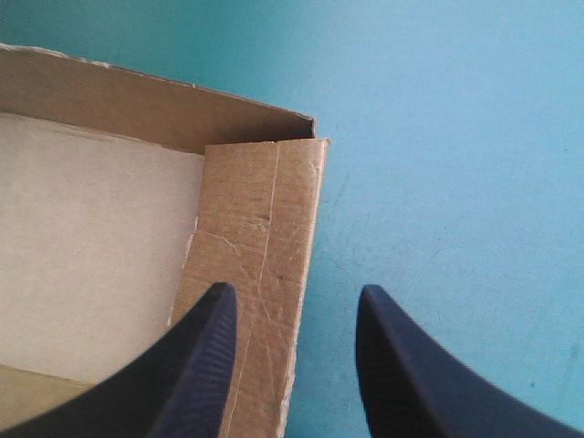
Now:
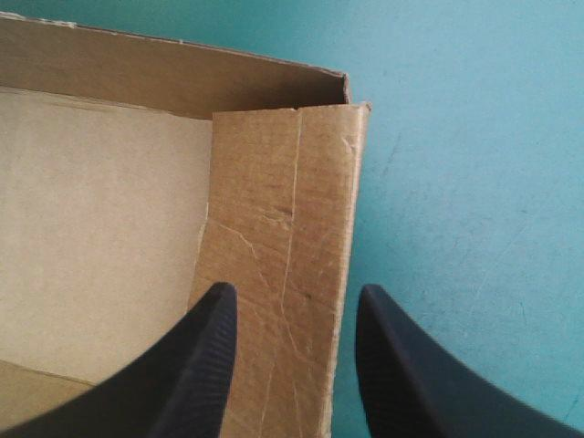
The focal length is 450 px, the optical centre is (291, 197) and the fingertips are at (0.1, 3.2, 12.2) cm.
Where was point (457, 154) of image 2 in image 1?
[390, 193]
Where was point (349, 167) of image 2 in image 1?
[314, 182]
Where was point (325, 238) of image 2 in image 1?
[295, 233]
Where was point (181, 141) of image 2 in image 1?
[169, 170]
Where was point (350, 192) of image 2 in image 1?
[314, 199]
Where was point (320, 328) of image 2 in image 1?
[289, 298]
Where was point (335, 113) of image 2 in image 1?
[305, 144]
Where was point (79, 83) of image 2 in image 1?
[88, 115]
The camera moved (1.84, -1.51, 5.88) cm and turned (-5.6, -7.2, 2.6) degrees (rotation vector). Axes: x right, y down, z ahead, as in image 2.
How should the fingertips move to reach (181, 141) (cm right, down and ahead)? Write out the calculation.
Match in image 1: (169, 170)
Lens distortion: small
Corrected for the turn = (169, 170) rotated by (5.6, 7.2, -2.6) degrees = (225, 131)
Disparity in x = 225 - 181 = 44 px
Pixels from centre = 225 - 291 = -66 px
Depth = (focal length * move right - pixels from centre * move ahead) / disparity = (450 * 1.84 - (-66) * 5.88) / 44 = (828 - (-388.08)) / 44 = 1216.08 / 44 = 27.6 cm
Right of the camera = (x - centre x) * depth / focal length = (181 - 291) * 27.6 / 450 = -6.7 cm
Down from the camera = (y - centre y) * depth / focal length = (141 - 197) * 27.6 / 450 = -3.4 cm
From the fingertips = (right, down, depth) - fingertips = (-6.7, -3.4, 27.6) - (0.1, 3.2, 12.2) = (-6.8, -6.6, 15.4) cm
Between the fingers? no
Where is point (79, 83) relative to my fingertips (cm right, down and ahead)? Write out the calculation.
Match in image 1: (88, 115)
Lens distortion: small
Corrected for the turn = (88, 115) rotated by (5.6, 7.2, -2.6) degrees = (145, 82)
Disparity in x = 145 - 79 = 66 px
Pixels from centre = 145 - 291 = -146 px
Depth = (focal length * move right - pixels from centre * move ahead) / disparity = (450 * 1.84 - (-146) * 5.88) / 66 = (828 - (-858.48)) / 66 = 1686.48 / 66 = 25.6 cm
Right of the camera ≈ -11.9 cm
Down from the camera ≈ -6.4 cm
From the fingertips = (right, down, depth) - fingertips = (-11.9, -6.4, 25.6) - (0.1, 3.2, 12.2) = (-12.0, -9.6, 13.4) cm
Between the fingers? no
